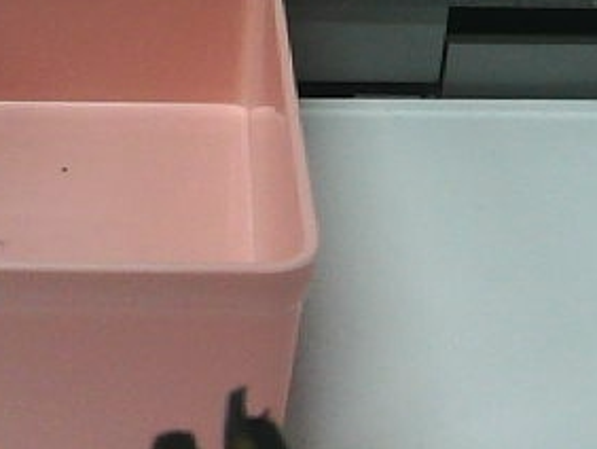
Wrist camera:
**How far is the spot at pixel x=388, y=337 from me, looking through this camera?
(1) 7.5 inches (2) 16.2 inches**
(2) 16.2 inches

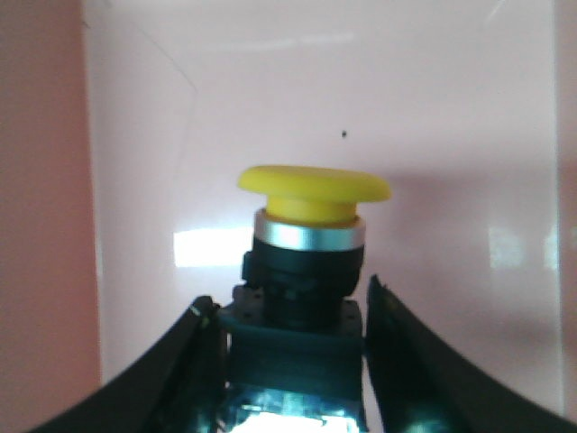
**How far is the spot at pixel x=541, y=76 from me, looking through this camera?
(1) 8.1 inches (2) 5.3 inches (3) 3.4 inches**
(1) 8.1 inches

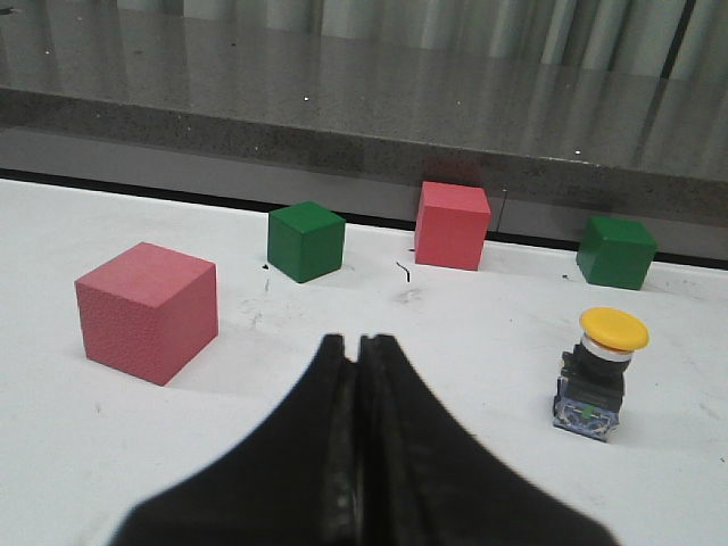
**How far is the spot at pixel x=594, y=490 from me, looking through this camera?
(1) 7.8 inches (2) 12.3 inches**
(2) 12.3 inches

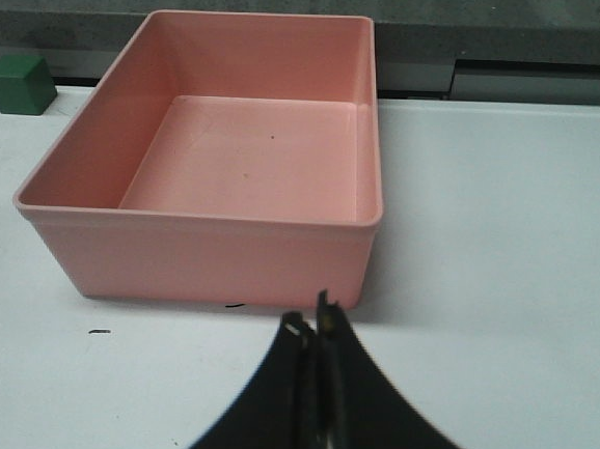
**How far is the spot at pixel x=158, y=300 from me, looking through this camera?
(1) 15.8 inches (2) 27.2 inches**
(1) 15.8 inches

